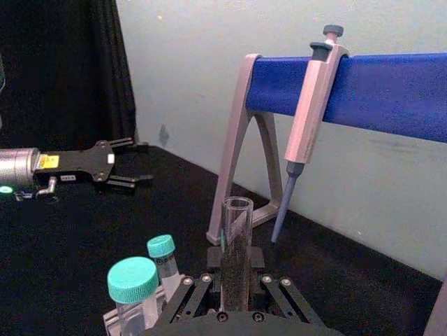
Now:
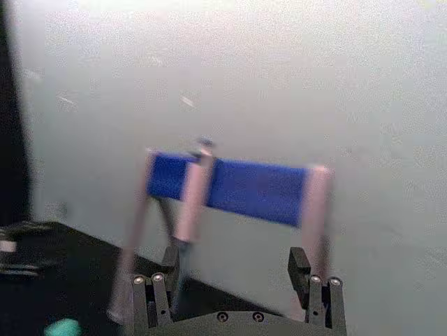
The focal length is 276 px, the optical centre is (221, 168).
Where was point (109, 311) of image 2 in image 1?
[206, 232]
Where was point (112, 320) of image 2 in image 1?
[209, 240]
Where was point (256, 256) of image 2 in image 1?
[378, 190]
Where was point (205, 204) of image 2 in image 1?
[323, 117]
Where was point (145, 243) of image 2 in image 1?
[240, 169]
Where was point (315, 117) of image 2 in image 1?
out of view
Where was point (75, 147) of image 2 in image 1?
[169, 69]
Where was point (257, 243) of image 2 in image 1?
[381, 174]
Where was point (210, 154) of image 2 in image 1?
[335, 44]
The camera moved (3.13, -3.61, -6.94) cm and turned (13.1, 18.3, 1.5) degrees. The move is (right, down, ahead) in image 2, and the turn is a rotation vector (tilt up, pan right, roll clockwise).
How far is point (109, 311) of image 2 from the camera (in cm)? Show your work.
Same point in image 1: (206, 232)
Lens distortion: small
Without the rotation = (206, 232) rotated by (-13.1, -18.3, -1.5) degrees = (110, 314)
Shift in y = 314 − 311 = 3 px, too small to triangulate
Depth ≈ 46.4 cm
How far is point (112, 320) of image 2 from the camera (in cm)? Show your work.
Same point in image 1: (209, 240)
Lens distortion: small
Without the rotation = (209, 240) rotated by (-13.1, -18.3, -1.5) degrees = (113, 323)
Shift in y = 323 − 320 = 3 px, too small to triangulate
Depth ≈ 44.1 cm
